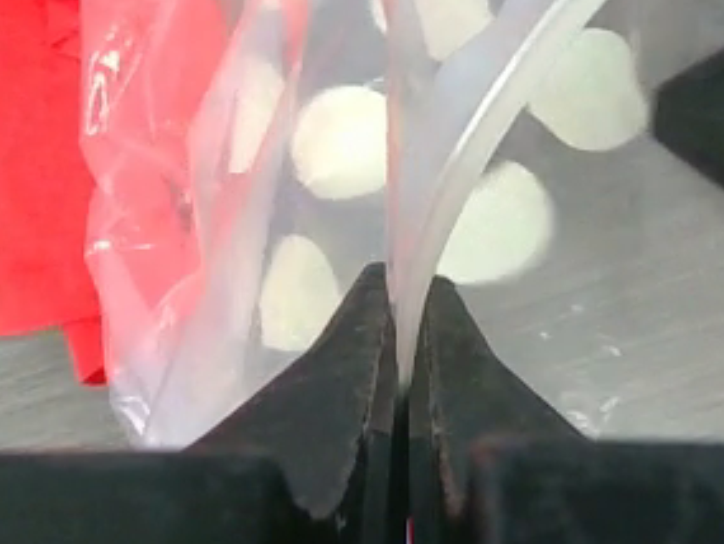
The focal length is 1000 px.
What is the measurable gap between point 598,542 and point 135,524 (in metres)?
0.015

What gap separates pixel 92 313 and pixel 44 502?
0.314 metres

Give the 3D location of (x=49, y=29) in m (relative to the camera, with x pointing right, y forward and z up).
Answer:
(-0.104, 0.332, 0.081)

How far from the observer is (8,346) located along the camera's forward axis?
366 millimetres

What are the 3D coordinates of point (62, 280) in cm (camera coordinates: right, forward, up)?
(-10.1, 34.2, -0.2)

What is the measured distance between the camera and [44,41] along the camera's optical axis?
0.333m

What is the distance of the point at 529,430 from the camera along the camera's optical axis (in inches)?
3.47

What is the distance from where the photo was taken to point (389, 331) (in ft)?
0.392

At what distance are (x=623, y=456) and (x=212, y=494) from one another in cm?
1.5

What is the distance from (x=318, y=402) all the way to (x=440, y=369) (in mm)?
15

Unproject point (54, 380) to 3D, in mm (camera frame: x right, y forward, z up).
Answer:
(-108, 363, -37)

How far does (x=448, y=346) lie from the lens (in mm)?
112

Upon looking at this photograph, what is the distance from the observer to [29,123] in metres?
0.337

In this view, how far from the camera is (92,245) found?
33.7 cm

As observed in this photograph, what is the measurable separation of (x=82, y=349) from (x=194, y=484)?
0.319m

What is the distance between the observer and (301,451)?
0.084m

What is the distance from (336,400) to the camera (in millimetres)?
97
